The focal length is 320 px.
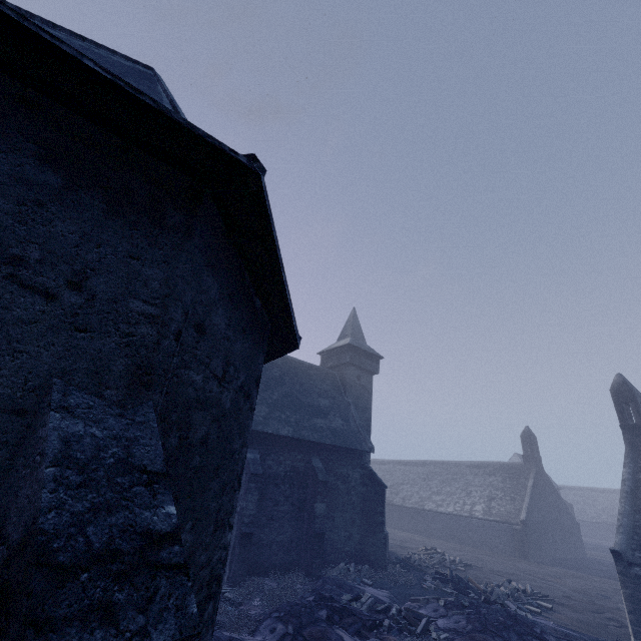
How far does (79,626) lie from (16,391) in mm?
1440

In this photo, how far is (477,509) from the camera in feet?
117

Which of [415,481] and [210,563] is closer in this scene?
[210,563]

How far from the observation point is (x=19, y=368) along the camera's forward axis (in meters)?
2.05

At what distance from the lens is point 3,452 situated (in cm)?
189

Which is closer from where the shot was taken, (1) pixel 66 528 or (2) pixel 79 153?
(1) pixel 66 528

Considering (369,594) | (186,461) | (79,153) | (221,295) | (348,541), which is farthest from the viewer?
(348,541)

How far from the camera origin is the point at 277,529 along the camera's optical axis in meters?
17.2

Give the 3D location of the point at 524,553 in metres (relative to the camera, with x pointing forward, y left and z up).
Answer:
(30.14, -19.17, -21.90)

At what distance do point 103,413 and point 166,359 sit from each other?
70cm

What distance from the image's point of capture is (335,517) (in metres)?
19.5

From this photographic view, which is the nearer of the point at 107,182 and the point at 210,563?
the point at 107,182

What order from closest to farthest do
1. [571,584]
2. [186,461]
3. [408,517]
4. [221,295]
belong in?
[186,461] < [221,295] < [571,584] < [408,517]

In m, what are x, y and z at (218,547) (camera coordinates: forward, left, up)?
(4.24, 1.34, -3.00)

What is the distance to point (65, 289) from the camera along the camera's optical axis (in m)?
2.32

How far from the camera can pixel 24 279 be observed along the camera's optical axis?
220cm

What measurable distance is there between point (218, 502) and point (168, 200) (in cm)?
366

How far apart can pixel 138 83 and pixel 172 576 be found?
19.2 ft

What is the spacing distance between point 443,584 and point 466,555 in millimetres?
13164

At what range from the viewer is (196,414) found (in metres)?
3.41

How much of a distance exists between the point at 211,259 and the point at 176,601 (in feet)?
9.50

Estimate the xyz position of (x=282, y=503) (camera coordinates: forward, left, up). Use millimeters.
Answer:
(17828, 2089, -10168)

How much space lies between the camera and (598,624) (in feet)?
49.6
